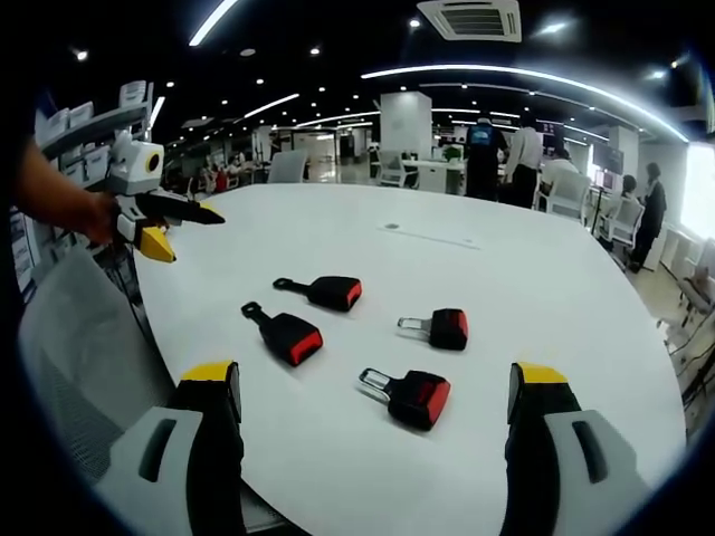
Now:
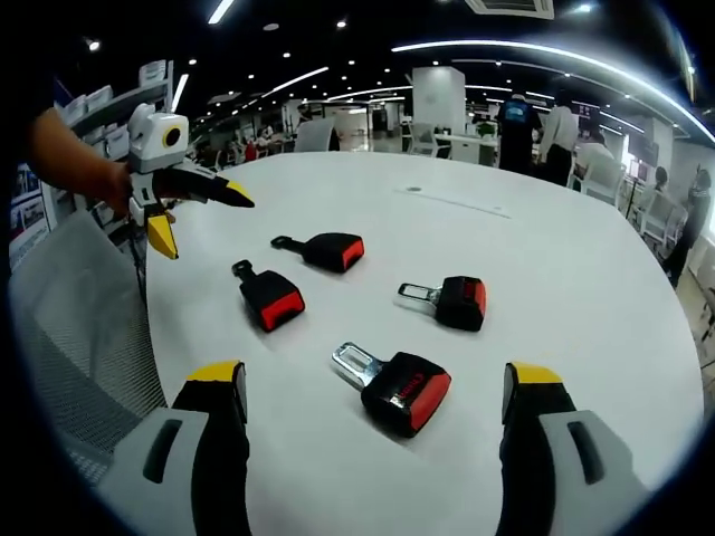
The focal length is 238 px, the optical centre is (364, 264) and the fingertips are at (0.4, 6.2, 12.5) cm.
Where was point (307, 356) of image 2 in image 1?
[333, 382]
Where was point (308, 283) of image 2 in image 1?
[319, 321]
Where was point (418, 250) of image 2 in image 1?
[406, 287]
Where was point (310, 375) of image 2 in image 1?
[338, 396]
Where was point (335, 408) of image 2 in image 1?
[366, 418]
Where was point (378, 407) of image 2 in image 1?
[402, 410]
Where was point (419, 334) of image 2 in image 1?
[418, 356]
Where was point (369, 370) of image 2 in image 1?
[389, 387]
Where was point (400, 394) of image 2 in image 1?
[418, 399]
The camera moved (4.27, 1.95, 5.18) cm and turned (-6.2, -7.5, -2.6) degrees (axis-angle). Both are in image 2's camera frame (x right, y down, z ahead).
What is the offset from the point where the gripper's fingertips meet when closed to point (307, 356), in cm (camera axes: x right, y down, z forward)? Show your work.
In image 1: (333, 382)
Lens distortion: small
Without the rotation = (333, 382) rotated by (6.2, 7.5, 2.6) degrees = (361, 350)
Disparity in x = 361 - 307 = 54 px
Pixels from centre = 361 - 364 = -3 px
Depth = (focal length * move right - pixels from centre * move ahead) / disparity = (238 * 4.27 - (-3) * 5.18) / 54 = (1016.26 - (-15.54)) / 54 = 1031.8 / 54 = 19.1 cm
Right of the camera ≈ -4.9 cm
Down from the camera ≈ 8.0 cm
Offset = (right, down, depth) - fingertips = (-4.9, 8.0, 19.1) - (0.4, 6.2, 12.5) = (-5.3, 1.8, 6.6) cm
Between the fingers? no
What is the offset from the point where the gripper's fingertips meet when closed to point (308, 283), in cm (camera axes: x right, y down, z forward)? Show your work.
In image 1: (319, 321)
Lens distortion: small
Without the rotation = (319, 321) rotated by (6.2, 7.5, 2.6) degrees = (349, 292)
Disparity in x = 349 - 308 = 41 px
Pixels from centre = 349 - 364 = -15 px
Depth = (focal length * move right - pixels from centre * move ahead) / disparity = (238 * 4.27 - (-15) * 5.18) / 41 = (1016.26 - (-77.7)) / 41 = 1093.96 / 41 = 26.7 cm
Right of the camera = (x - centre x) * depth / focal length = (308 - 364) * 26.7 / 238 = -6.3 cm
Down from the camera = (y - centre y) * depth / focal length = (283 - 264) * 26.7 / 238 = 2.1 cm
Offset = (right, down, depth) - fingertips = (-6.3, 2.1, 26.7) - (0.4, 6.2, 12.5) = (-6.7, -4.1, 14.2) cm
Between the fingers? no
